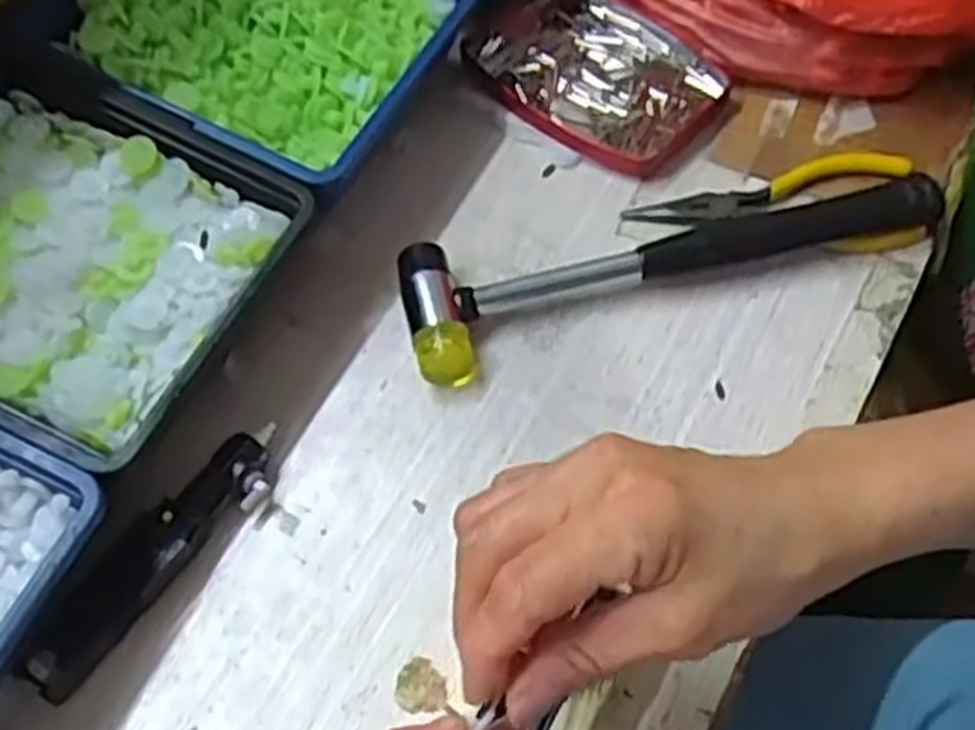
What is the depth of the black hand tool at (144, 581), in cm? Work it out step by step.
Edge pixels: (24, 673), (274, 425)
Actual span across the view ≈ 13.6 cm
Span in the image = √((274 − 24)² + (673 − 425)²) = 352 px
Focal length ≈ 1020 px
Distance = focal length × actual span ÷ span in the image = 1020 × 13.6 ÷ 352 = 39.4 cm
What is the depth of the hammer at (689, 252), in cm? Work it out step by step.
Edge pixels: (401, 289), (944, 211)
Actual span across the view ≈ 24.0 cm
Span in the image = √((944 − 401)² + (289 − 211)²) = 549 px
Distance = focal length × actual span ÷ span in the image = 1020 × 24.0 ÷ 549 = 44.6 cm
